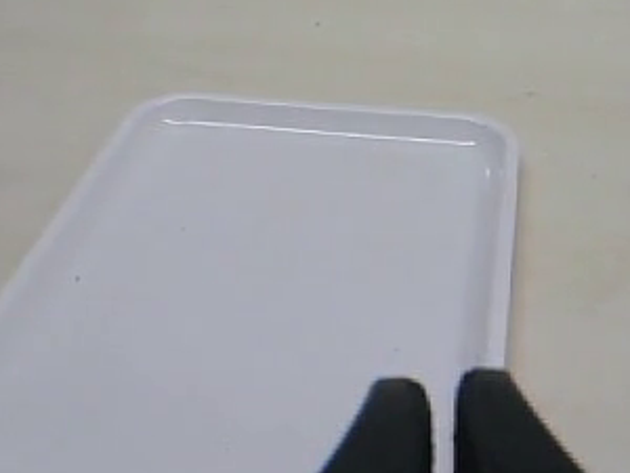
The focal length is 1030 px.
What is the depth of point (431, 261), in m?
0.446
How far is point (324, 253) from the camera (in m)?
0.449
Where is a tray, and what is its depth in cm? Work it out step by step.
Position in the image: (250, 259)
Endpoints: (1, 294), (505, 342)
Apparent size = √((505 − 1)² + (342 − 294)²) = 506 px
Physical size ≈ 19.9 cm
Distance from the camera = focal length × physical size ÷ apparent size = 1030 × 19.9 ÷ 506 = 40.5 cm
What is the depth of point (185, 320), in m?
0.412
